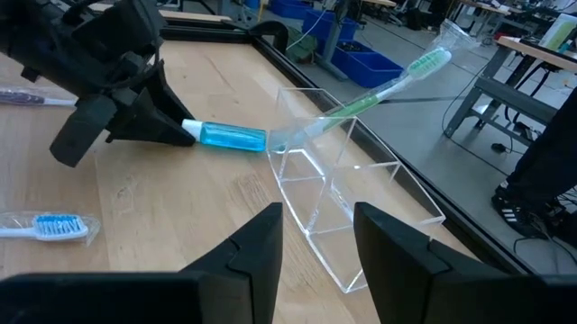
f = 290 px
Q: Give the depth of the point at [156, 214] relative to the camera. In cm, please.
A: 23.9 cm
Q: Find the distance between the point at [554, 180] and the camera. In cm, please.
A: 167.0 cm
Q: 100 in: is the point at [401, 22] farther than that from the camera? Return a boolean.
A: True
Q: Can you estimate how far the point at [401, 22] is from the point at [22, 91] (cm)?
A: 563.4 cm
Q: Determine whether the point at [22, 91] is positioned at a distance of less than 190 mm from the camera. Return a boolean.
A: False
